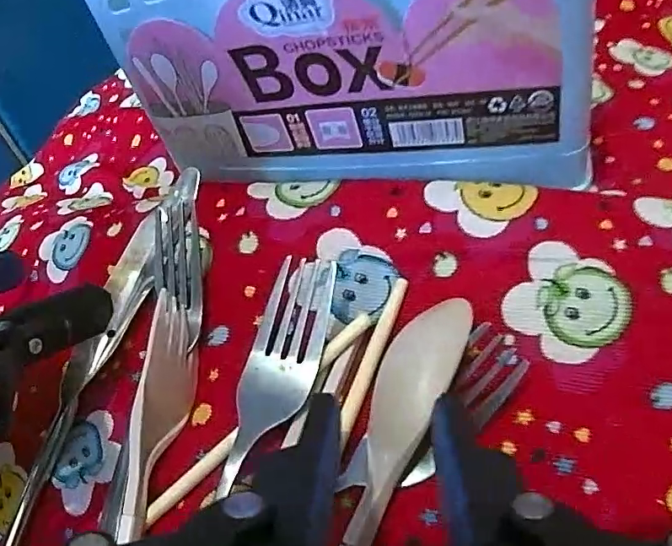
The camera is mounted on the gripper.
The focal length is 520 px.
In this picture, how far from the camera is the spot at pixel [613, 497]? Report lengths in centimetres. 10.9 cm.
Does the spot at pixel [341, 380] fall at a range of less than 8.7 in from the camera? Yep.
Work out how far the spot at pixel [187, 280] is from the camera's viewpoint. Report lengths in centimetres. 19.0 cm.
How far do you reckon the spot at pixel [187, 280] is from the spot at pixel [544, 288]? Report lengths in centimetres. 12.7 cm.
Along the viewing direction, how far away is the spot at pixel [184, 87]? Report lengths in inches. 7.5 in.
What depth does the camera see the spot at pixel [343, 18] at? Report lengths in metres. 0.148 m.
